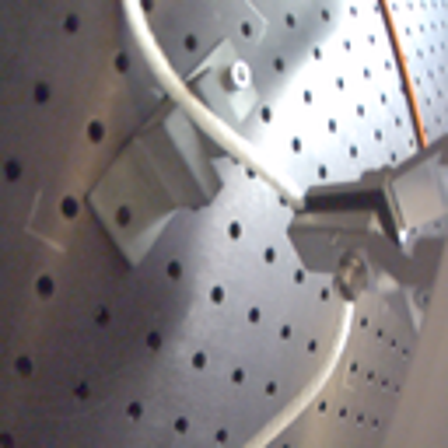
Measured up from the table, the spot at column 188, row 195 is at 1.7cm.
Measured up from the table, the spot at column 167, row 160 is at 1.7cm.
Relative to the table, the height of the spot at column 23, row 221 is 0.0cm.
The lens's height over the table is 14.2cm.
